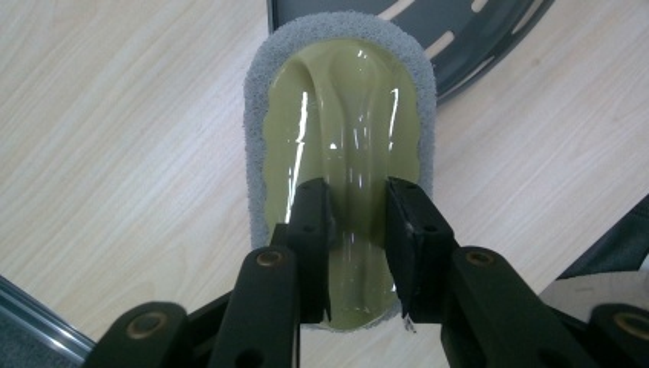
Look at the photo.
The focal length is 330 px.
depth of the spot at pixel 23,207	9.9 in
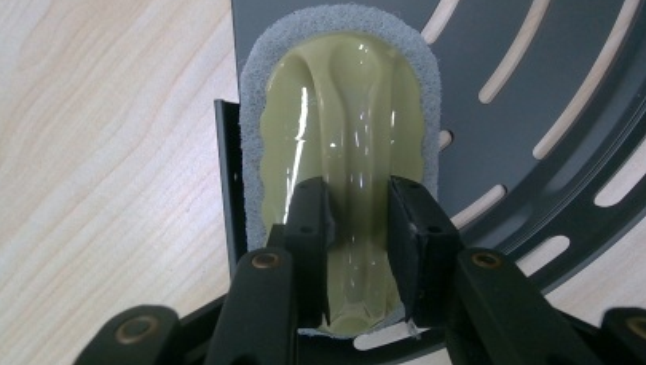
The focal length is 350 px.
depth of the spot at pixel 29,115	6.6 in
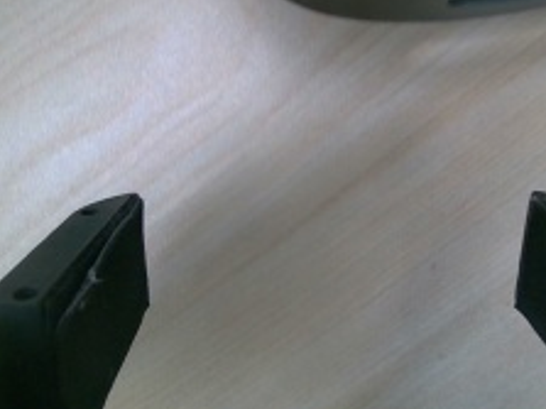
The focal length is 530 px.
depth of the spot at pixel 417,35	5.3 in
